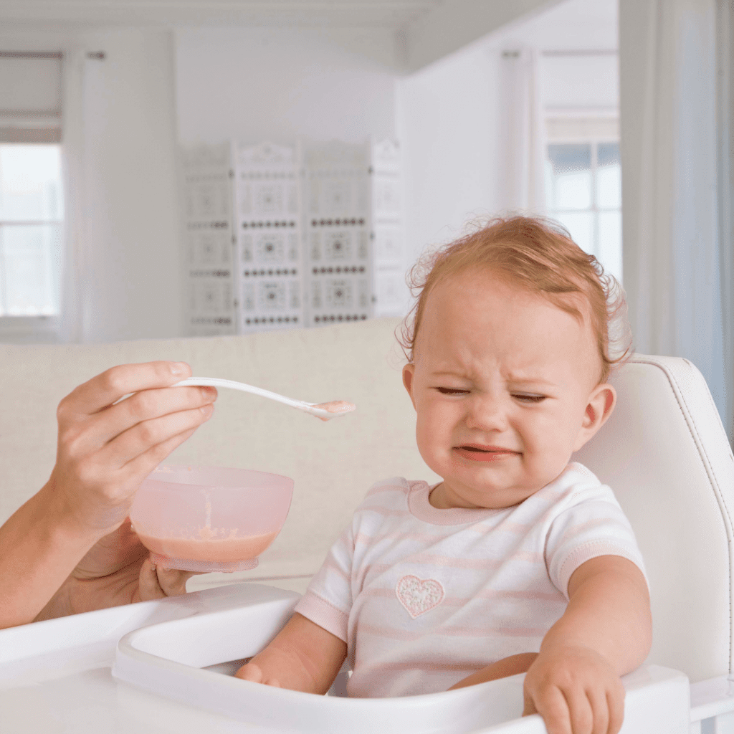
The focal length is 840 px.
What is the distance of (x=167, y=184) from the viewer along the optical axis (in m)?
6.37

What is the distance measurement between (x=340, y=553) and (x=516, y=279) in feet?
1.18

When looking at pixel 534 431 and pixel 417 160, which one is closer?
pixel 534 431

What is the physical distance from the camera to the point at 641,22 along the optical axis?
3.56 meters

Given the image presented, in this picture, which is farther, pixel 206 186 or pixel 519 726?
pixel 206 186

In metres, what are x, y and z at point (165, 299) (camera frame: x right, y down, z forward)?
(-1.54, -0.52, 6.41)

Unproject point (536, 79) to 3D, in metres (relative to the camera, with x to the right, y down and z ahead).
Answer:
(1.30, -2.20, 6.45)

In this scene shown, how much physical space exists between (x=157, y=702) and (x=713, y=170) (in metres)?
3.28

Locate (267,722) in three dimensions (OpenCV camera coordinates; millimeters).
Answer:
(-70, 251, 594)

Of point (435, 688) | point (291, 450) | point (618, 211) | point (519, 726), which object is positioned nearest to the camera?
point (519, 726)

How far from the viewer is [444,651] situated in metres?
0.81

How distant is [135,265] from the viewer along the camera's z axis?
641 centimetres

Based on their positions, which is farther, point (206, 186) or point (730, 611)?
point (206, 186)

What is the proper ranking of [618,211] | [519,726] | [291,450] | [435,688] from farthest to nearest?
[618,211], [291,450], [435,688], [519,726]

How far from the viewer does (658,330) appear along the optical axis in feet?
11.3

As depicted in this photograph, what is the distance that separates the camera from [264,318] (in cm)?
611

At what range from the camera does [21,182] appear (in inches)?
249

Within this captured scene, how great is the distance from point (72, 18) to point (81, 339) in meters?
2.27

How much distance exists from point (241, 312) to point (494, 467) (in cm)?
532

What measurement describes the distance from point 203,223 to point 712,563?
5.72 meters

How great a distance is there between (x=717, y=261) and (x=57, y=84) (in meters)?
4.97

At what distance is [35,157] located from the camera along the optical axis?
6.32m

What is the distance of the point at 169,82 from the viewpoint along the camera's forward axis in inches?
249
